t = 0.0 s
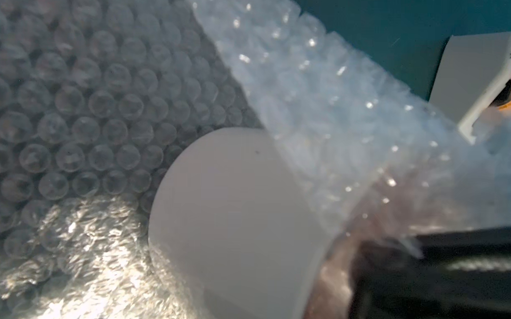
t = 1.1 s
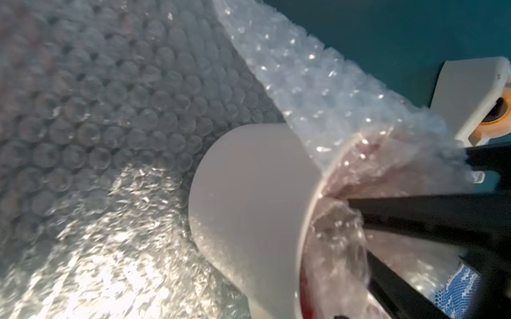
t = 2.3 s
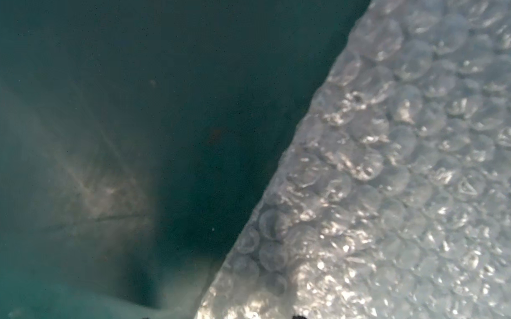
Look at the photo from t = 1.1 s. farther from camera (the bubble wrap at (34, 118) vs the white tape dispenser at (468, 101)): the white tape dispenser
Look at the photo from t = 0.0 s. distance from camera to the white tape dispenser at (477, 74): 25.3 centimetres
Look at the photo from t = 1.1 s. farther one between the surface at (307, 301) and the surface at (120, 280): the surface at (120, 280)
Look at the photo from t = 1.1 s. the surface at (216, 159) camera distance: 13.5 centimetres
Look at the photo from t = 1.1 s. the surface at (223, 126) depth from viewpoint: 15.4 centimetres
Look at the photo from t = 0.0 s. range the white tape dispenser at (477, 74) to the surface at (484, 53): 1.9 centimetres
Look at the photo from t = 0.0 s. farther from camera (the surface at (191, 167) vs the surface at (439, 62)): the surface at (439, 62)
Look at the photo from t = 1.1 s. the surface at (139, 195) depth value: 13.1 centimetres
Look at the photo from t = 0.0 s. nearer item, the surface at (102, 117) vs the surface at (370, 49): the surface at (102, 117)
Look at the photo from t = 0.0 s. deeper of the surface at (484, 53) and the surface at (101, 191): the surface at (484, 53)
